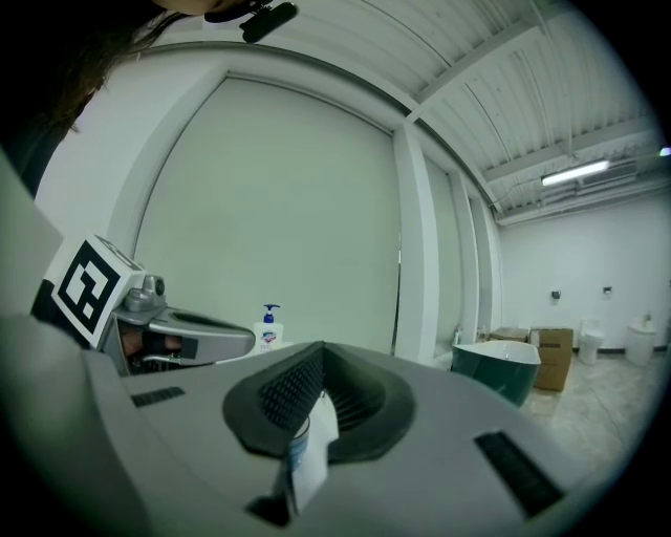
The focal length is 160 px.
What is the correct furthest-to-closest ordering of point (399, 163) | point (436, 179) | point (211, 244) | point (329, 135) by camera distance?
point (436, 179)
point (399, 163)
point (329, 135)
point (211, 244)

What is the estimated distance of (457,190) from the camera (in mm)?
1460

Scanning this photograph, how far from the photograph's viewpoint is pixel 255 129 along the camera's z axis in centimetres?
68.6

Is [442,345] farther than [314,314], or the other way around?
[442,345]

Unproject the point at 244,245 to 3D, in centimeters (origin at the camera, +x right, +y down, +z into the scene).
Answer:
(-39.2, -9.6, 66.3)

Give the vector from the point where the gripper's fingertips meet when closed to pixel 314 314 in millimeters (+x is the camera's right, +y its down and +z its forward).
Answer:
(-83, 188, 685)

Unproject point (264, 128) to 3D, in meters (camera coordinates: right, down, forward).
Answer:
(-0.390, -0.812, 0.710)

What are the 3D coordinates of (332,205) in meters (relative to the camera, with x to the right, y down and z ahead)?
(0.008, -0.357, 0.873)

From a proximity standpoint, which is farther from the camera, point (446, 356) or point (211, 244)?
point (446, 356)

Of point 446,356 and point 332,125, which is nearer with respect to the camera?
point 332,125

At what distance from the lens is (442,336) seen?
1220mm

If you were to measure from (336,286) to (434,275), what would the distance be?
26.71 inches

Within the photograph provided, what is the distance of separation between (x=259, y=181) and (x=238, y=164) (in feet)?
0.502

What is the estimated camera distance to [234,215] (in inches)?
25.37

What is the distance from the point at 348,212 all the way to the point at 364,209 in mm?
128

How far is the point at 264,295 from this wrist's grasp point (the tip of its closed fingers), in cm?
66.0

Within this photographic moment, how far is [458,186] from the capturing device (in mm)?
1447

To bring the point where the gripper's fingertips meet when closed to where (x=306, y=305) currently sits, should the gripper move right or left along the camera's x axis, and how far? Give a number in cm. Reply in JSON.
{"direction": "left", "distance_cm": 11.8}

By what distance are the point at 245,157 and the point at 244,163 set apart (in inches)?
1.38

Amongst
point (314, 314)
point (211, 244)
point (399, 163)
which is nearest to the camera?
point (211, 244)

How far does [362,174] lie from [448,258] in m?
1.109

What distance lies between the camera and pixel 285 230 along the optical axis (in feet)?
2.456

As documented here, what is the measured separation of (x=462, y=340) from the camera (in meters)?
1.278

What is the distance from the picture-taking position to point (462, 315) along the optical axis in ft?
4.378

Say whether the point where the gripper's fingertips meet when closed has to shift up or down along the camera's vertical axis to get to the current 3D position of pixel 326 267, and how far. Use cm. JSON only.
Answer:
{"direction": "up", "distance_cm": 4.9}

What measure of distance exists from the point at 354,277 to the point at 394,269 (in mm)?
343

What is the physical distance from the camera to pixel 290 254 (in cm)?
75.5
